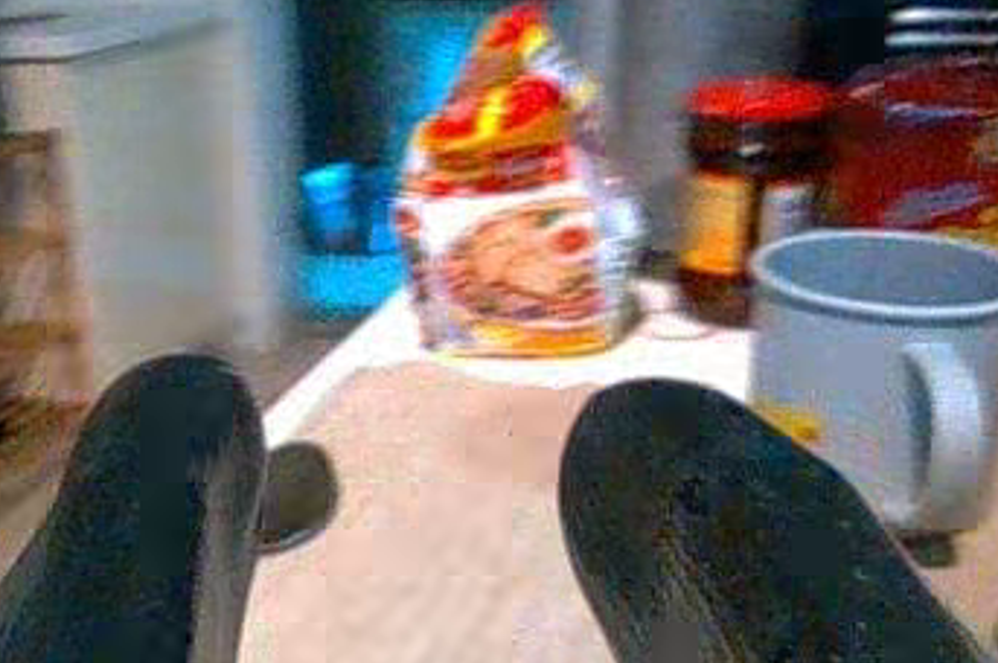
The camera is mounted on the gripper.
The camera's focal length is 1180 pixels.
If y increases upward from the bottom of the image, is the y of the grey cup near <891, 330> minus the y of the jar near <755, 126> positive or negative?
negative
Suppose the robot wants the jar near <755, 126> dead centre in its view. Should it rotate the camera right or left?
right
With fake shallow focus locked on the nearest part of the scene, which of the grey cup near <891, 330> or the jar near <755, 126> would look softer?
the jar
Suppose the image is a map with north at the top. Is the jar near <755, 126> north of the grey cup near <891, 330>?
yes
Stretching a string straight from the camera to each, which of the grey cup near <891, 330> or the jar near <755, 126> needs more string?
the jar
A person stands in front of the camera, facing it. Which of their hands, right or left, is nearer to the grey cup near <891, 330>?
left
